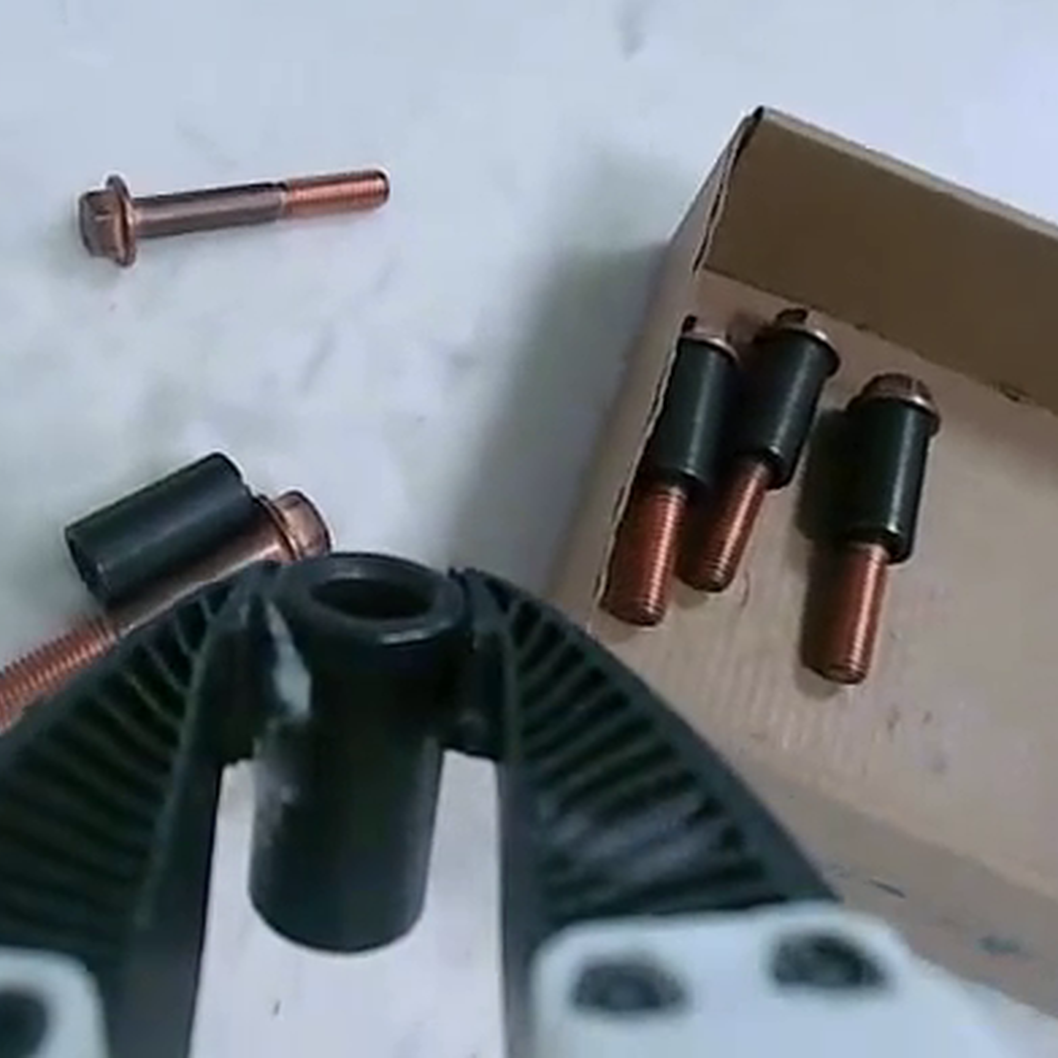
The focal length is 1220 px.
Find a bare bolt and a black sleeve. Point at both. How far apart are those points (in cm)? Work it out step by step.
Bare bolt: pixel (236, 207), depth ≈ 28.2 cm
Black sleeve: pixel (345, 802), depth ≈ 12.1 cm
Gap across the image ≈ 9.3 cm
Depth gap = 28.2 - 12.1 = 16.1 cm
Distance = sqrt(gap across the image^2 + depth gap^2) = sqrt(9.3^2 + 16.1^2) = 18.6 cm
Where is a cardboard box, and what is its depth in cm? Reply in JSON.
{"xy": [989, 274], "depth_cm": 28.0}
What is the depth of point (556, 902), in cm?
8.3
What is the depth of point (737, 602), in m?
0.26
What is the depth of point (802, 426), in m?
0.27
